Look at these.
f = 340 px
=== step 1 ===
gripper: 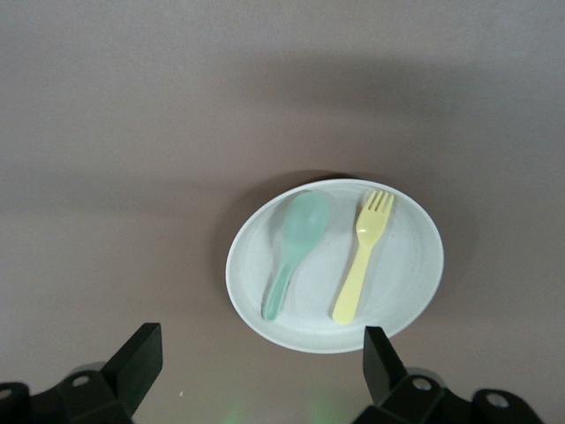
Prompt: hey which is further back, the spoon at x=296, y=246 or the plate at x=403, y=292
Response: The plate.

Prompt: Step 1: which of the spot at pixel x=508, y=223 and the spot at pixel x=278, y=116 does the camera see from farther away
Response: The spot at pixel x=508, y=223.

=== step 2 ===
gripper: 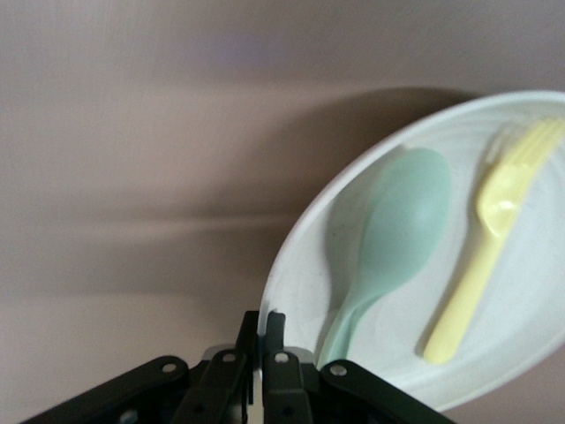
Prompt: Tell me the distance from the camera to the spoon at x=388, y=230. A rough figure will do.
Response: 16 cm.

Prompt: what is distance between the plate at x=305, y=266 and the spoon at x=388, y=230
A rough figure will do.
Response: 4 cm.

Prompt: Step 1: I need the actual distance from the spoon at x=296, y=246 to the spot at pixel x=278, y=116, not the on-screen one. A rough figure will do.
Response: 11 cm.

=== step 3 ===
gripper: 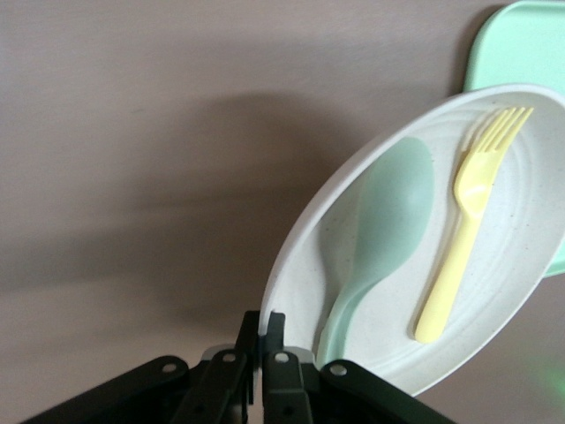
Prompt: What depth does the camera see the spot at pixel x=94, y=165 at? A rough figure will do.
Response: 21 cm.

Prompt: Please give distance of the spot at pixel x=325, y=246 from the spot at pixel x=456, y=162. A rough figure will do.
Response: 7 cm.

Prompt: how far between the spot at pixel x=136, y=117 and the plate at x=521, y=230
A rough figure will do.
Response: 24 cm.

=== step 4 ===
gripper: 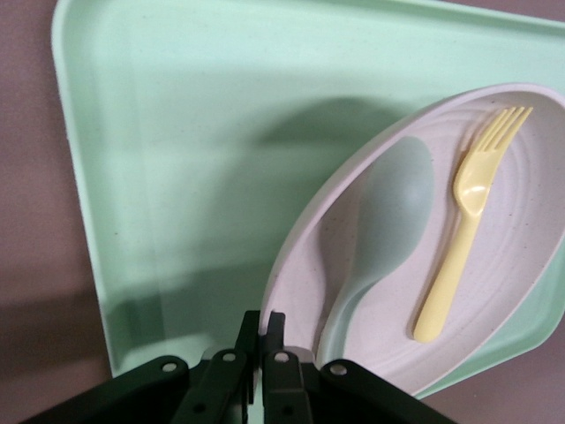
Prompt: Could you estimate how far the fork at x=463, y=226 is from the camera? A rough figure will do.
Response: 19 cm.

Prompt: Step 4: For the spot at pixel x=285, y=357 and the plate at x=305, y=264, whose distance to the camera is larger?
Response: The plate at x=305, y=264.

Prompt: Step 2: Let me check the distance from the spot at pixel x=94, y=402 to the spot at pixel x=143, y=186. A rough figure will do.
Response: 9 cm.

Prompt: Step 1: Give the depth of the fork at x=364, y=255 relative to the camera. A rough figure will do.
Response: 32 cm.

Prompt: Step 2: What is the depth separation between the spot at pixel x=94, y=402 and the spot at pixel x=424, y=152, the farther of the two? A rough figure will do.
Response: 5 cm.

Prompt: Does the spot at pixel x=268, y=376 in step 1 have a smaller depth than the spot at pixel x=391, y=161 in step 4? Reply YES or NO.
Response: NO.

